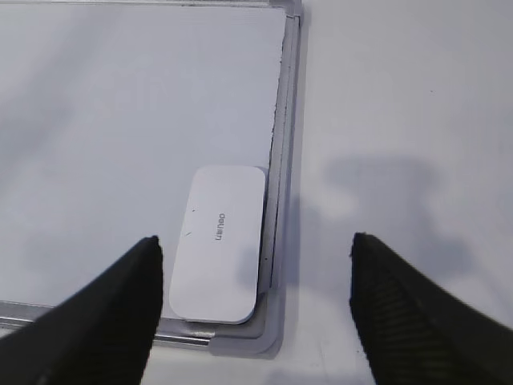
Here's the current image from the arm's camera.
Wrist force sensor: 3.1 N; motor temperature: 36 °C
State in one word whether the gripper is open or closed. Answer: Open
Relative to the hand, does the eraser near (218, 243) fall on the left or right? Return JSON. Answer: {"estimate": "left"}
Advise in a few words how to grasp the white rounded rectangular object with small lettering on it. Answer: Grip gently by its long sides
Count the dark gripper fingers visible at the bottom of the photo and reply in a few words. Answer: Two fingers
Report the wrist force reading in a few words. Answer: 3.1 N
